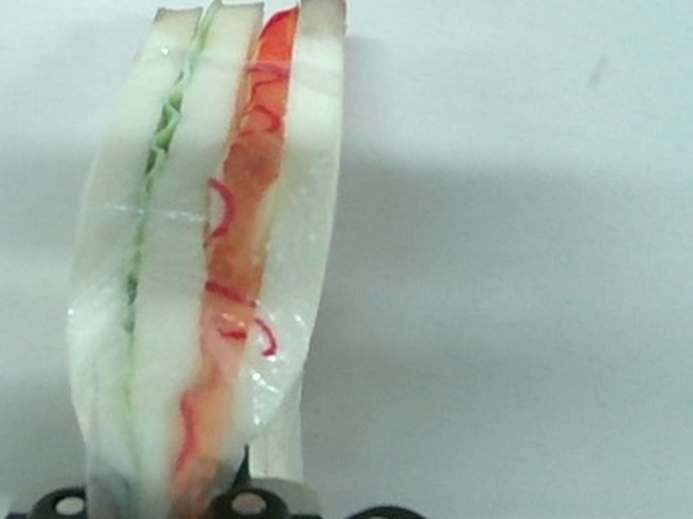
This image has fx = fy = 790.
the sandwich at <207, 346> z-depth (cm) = 12.9
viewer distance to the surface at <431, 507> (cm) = 26.5
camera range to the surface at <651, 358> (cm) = 26.5
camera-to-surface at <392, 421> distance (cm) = 25.4
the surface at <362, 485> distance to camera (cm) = 25.8
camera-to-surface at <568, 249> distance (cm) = 24.9
